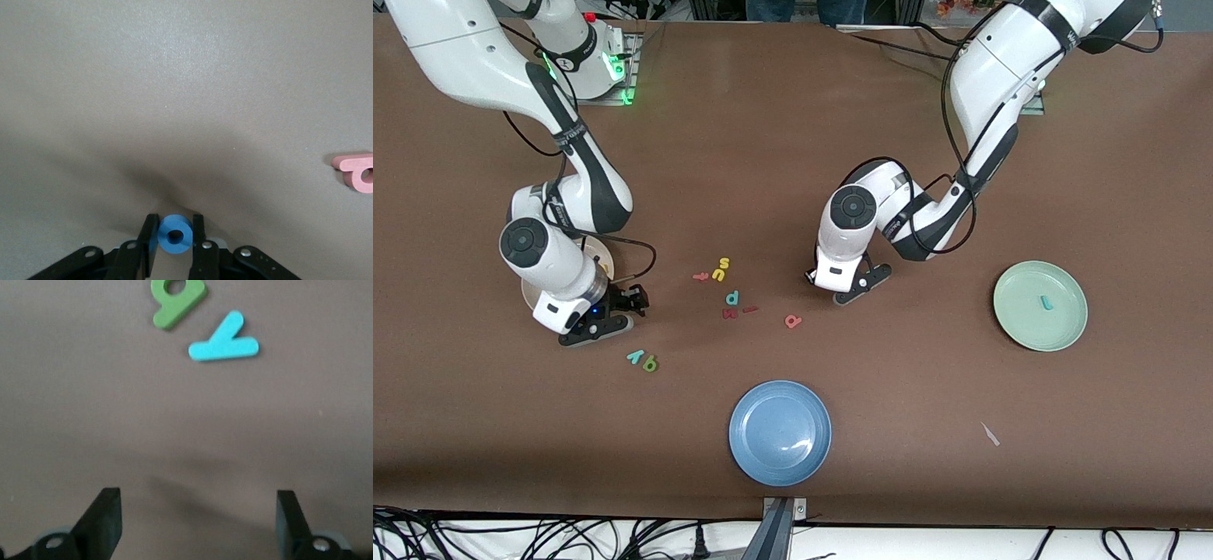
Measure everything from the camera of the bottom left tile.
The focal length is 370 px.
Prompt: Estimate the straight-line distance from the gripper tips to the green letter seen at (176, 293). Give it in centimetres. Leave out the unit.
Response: 10.6

